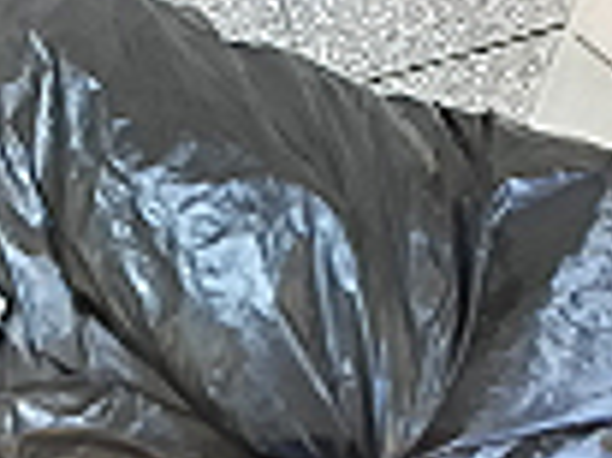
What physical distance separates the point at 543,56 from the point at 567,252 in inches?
41.97

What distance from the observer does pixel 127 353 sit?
125 mm

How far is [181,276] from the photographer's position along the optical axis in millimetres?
123

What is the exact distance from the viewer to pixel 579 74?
108.8cm

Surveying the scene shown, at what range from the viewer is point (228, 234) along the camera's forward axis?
123mm

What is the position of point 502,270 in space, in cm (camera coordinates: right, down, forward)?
(4.8, 1.0, 14.0)

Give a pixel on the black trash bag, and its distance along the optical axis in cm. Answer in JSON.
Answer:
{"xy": [228, 246], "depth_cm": 12.3}

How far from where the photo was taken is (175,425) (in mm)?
120

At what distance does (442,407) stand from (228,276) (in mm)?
55

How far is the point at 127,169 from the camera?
13.0 cm

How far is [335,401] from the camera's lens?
0.115m

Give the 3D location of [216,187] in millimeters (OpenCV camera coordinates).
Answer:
(-21, -10, 127)

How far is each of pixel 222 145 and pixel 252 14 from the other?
2.508 feet

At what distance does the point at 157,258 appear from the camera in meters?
0.125

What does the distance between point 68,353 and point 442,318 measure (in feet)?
0.295
